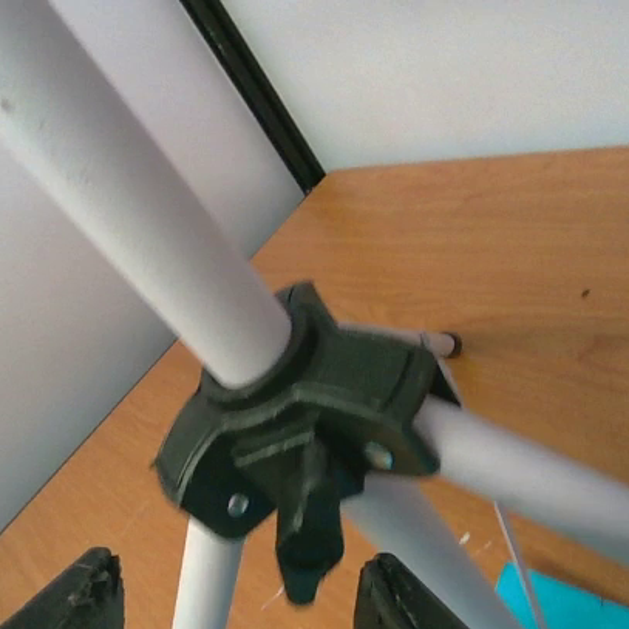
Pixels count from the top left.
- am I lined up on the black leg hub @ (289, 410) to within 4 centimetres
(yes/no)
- Yes
